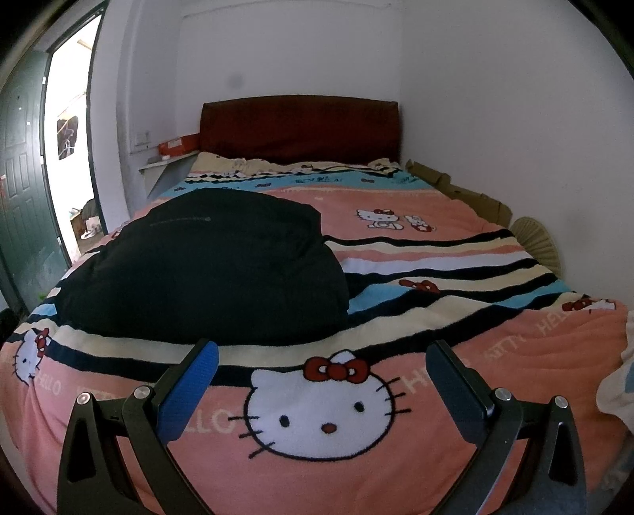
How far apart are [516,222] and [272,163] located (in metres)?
1.422

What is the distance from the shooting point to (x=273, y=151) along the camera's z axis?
1.521 m

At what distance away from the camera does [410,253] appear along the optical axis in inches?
22.72

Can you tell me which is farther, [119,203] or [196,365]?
[119,203]

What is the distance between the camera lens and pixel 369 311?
1.191ft

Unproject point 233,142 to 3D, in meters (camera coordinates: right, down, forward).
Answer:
(-0.626, -0.893, 1.461)

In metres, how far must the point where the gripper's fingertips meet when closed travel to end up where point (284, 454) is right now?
0.135

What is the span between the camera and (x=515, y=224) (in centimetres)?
64.2

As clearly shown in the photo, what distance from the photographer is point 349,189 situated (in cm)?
111.9

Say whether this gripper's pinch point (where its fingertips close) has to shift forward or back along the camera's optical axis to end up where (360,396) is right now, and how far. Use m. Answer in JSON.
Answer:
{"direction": "forward", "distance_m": 0.097}

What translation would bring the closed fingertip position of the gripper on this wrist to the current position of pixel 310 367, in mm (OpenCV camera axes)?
(-16, 79, 144)

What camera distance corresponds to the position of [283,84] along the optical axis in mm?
1382

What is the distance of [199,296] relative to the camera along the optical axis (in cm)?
27.7

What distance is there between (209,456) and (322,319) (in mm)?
217

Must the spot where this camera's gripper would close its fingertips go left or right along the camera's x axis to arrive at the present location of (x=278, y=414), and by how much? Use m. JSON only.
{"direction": "left", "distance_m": 0.044}

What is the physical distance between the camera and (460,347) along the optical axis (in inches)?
11.76

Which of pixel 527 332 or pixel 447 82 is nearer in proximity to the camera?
pixel 527 332

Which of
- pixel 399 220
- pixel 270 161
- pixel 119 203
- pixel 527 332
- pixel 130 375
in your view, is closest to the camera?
pixel 130 375

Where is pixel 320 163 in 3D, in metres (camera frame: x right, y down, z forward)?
(-0.016, -0.699, 1.498)

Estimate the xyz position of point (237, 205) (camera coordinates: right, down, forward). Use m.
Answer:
(-0.153, -0.115, 0.409)

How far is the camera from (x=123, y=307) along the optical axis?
254 mm

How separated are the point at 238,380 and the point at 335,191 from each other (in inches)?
37.43

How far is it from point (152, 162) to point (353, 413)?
1.770 metres

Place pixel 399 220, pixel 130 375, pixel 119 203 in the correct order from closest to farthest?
pixel 130 375, pixel 399 220, pixel 119 203

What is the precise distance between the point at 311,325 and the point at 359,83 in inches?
71.92

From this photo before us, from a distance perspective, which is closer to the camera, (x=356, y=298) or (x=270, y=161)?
(x=356, y=298)

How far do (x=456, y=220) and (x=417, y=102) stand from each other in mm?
1022
